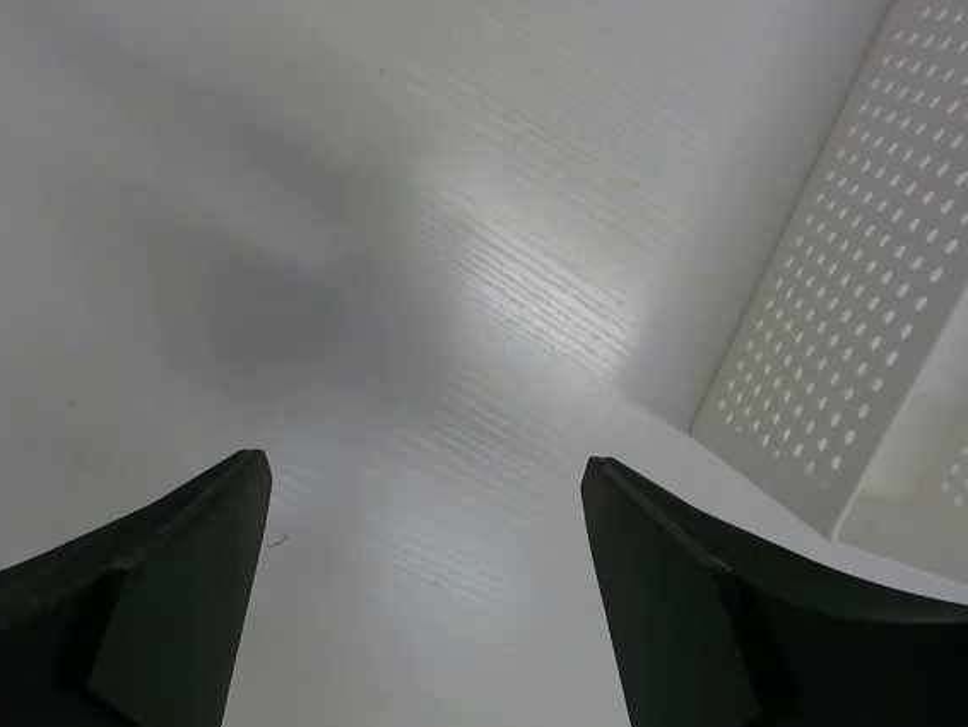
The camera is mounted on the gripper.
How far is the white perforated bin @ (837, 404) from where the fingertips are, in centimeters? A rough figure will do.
16

